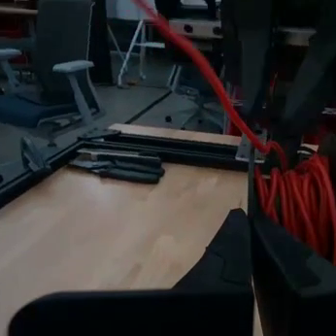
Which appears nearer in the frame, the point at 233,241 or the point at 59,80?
the point at 233,241

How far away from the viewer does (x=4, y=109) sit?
1.931 meters

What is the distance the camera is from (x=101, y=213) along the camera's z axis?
431 mm

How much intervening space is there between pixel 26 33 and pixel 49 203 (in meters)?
3.751

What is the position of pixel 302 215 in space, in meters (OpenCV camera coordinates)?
(0.050, 0.018, 0.110)

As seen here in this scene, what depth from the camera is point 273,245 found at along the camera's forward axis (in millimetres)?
74

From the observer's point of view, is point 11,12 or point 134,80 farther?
point 134,80

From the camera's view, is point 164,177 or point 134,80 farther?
point 134,80

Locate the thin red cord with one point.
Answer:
(302,204)

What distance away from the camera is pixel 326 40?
0.142 meters

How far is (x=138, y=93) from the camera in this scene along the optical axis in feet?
14.695

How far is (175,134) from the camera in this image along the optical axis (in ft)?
2.358

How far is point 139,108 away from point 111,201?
3.445 m

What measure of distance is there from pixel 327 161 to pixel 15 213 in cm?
41.1

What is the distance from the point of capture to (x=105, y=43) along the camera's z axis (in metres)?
4.494

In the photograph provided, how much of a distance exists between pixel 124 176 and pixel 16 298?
240 millimetres

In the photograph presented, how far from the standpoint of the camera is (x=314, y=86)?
13.2 centimetres

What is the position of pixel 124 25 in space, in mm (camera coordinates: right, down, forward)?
(-640, -2155, 4923)
